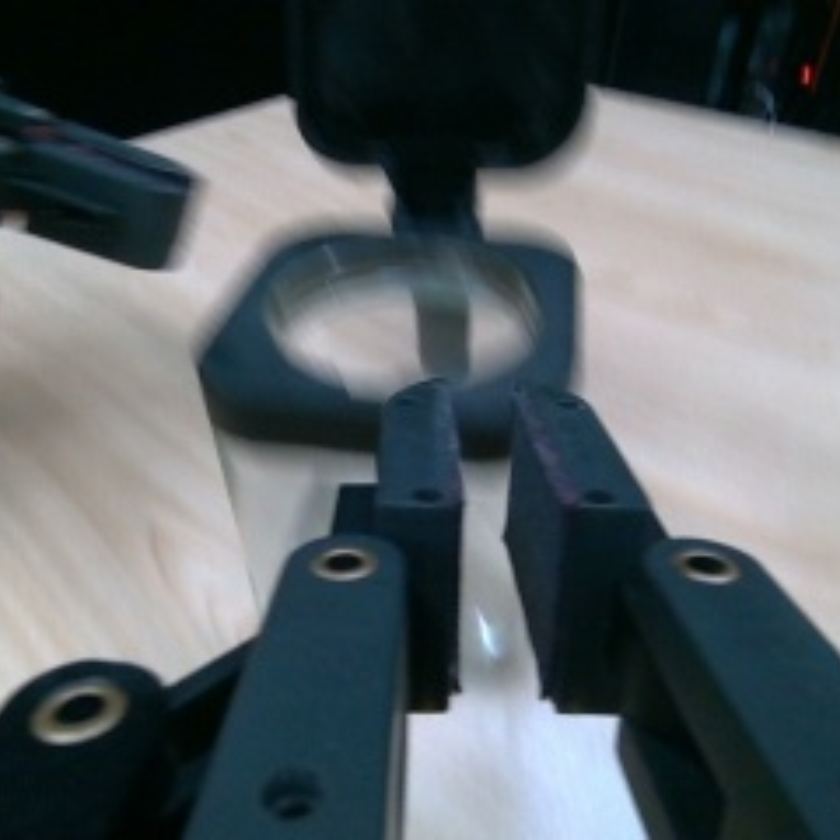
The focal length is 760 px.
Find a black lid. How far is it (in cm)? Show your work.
Pixel: (432, 78)
Edges: (292, 84), (582, 84)
Size in the image = 582 - 292 = 290 px
True size ≈ 7.0 cm
Distance = focal length * true size / size in the image = 760 * 7.0 / 290 = 18.3 cm
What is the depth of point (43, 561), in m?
0.211
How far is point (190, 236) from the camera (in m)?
0.375
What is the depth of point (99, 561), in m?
0.211
